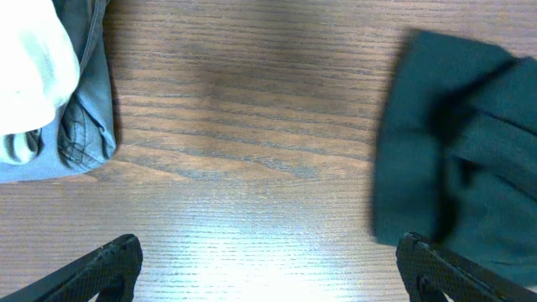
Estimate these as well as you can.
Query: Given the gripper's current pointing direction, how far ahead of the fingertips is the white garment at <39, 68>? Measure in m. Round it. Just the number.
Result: 0.07
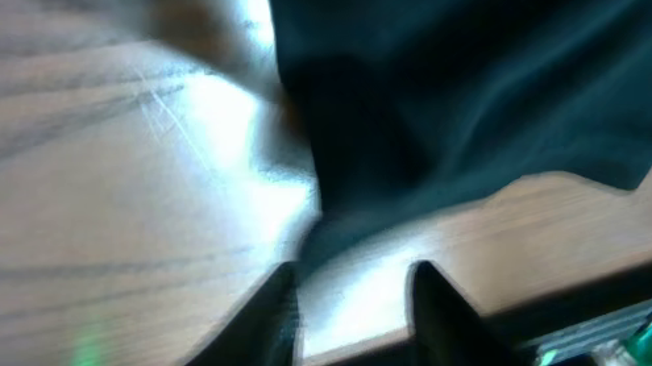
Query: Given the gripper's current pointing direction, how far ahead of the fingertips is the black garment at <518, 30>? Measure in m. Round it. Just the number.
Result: 0.05
